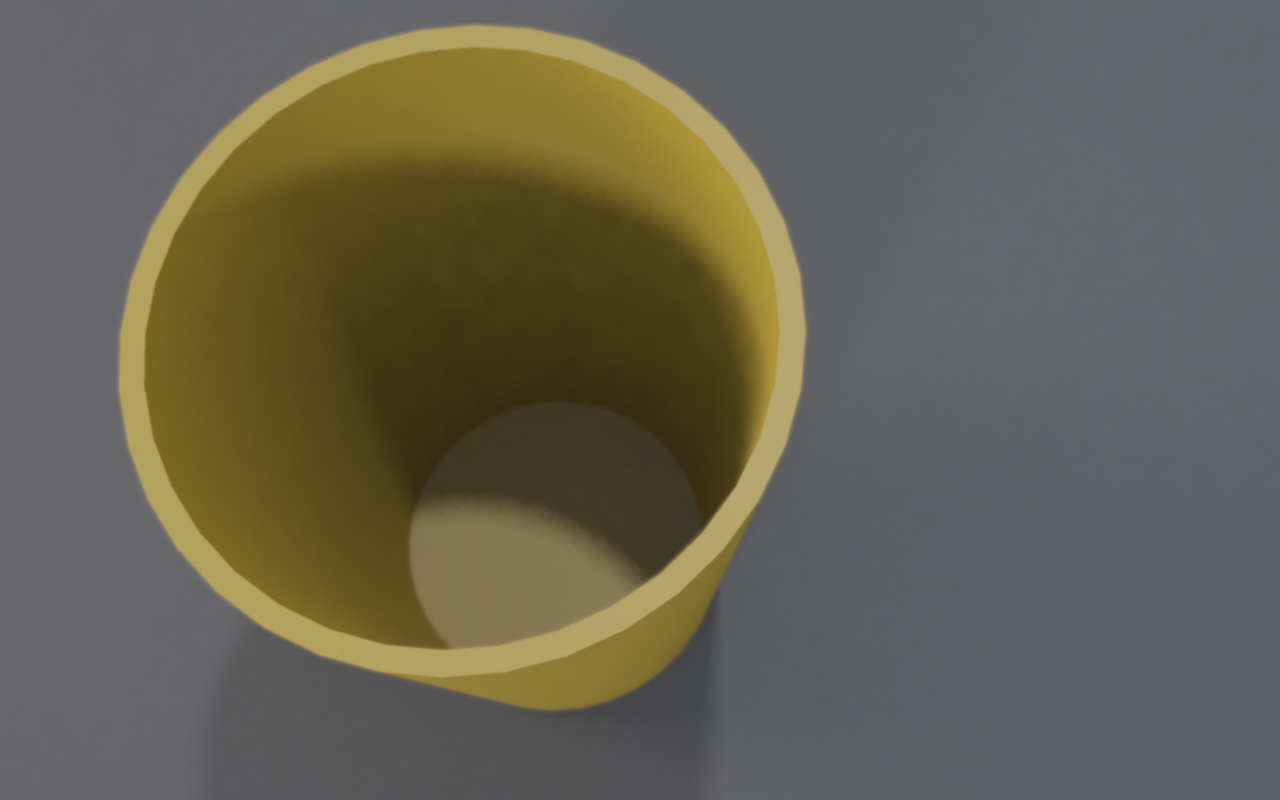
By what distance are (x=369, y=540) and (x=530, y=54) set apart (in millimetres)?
98

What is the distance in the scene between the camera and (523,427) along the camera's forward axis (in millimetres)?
317

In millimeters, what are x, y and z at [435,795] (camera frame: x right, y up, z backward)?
(-34, -66, -303)

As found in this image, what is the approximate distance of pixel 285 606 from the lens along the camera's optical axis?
20.5 centimetres

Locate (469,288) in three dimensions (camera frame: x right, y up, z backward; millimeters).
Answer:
(-26, 17, -277)

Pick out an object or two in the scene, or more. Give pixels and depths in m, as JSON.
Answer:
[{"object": "cup", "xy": [467, 362], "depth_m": 0.297}]

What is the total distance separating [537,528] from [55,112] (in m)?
0.127

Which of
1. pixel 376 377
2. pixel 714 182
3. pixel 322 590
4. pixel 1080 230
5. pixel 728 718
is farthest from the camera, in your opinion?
pixel 1080 230

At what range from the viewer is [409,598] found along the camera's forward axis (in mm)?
302

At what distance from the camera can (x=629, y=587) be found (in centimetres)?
30.7

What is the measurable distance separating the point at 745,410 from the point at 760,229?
3.7 centimetres

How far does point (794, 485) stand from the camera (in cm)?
31.5

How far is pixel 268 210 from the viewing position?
0.233 metres

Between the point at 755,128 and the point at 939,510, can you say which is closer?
the point at 939,510

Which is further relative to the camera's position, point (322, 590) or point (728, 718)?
point (728, 718)

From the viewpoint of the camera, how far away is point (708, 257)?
0.783 ft

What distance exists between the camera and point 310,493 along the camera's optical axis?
0.265 metres

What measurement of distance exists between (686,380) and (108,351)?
116mm
